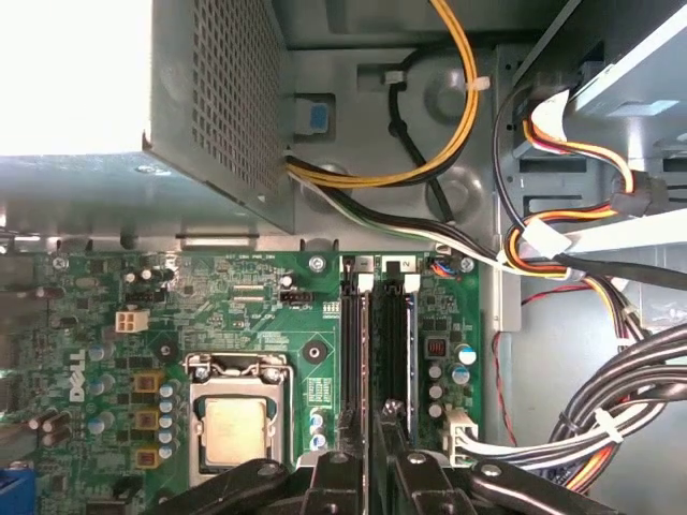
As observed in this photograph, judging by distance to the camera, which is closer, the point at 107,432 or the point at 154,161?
the point at 154,161

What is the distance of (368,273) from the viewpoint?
19.5cm

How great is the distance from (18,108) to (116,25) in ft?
0.07

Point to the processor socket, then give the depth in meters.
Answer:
(239, 413), 0.204 meters

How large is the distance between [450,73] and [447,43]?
0.048 ft

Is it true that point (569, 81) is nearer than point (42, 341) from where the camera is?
Yes

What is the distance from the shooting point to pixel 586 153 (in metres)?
0.14

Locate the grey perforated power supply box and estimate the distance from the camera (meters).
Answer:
(216, 97), 0.103 meters

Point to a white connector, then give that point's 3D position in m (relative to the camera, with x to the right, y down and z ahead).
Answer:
(458,428), at (0.050, 0.071, 0.181)

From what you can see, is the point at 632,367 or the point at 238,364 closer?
the point at 632,367

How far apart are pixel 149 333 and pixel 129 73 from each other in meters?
0.17

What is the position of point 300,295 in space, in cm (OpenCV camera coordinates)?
(-2.0, 1.6, 20.7)

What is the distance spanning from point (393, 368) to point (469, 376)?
4.2cm

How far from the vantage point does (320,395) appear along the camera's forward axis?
0.680ft

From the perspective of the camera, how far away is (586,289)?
0.707ft

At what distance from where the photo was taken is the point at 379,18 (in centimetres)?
19.5

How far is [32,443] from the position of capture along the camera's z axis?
21.0cm

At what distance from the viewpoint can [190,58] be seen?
0.285ft

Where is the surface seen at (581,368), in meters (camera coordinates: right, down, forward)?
(0.124, 0.055, 0.219)

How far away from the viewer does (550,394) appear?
0.715ft
